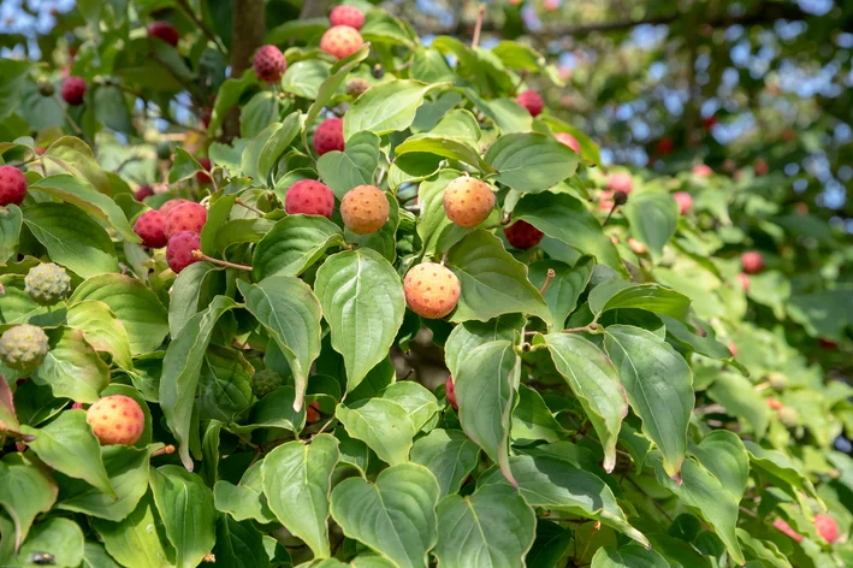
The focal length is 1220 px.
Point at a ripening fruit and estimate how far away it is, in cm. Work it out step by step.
Position in the image: (431, 290)
Edges: (409, 270), (452, 309)
Size in pixels = √((452 - 409)² + (309 - 270)²) = 58 px
Physical size ≈ 2.3 cm
Depth = focal length × physical size / size in pixels = 1220 × 2.3 / 58 = 48.4 cm
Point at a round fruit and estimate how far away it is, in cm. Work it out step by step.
Position in the image: (116, 420)
Edges: (86, 413), (144, 426)
Size in pixels = √((144 - 86)² + (426 - 413)²) = 59 px
Physical size ≈ 2.2 cm
Depth = focal length × physical size / size in pixels = 1220 × 2.2 / 59 = 45.5 cm
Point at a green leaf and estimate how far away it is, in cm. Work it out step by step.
Position in the image: (655, 388)
Edges: (627, 325), (677, 478)
Size in pixels = √((677 - 627)² + (478 - 325)²) = 161 px
Physical size ≈ 6.3 cm
Depth = focal length × physical size / size in pixels = 1220 × 6.3 / 161 = 47.7 cm
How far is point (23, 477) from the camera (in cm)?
42.6
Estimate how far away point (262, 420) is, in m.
0.480
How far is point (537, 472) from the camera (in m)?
0.469
